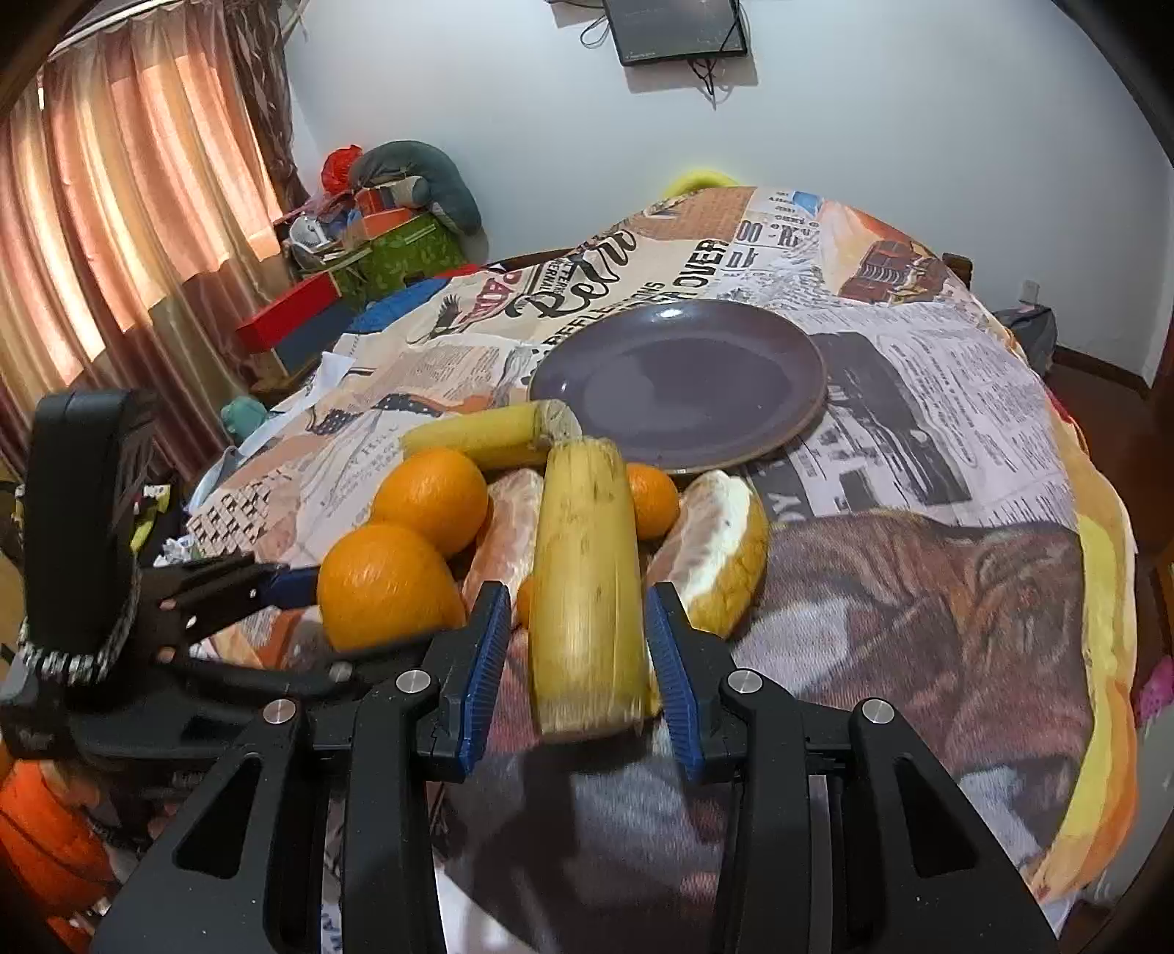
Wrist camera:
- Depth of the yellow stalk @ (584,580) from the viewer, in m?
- 0.129 m
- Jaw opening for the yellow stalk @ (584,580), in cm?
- 3.5 cm
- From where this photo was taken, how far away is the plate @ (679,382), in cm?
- 28.8 cm
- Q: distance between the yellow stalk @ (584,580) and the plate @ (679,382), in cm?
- 19.7 cm
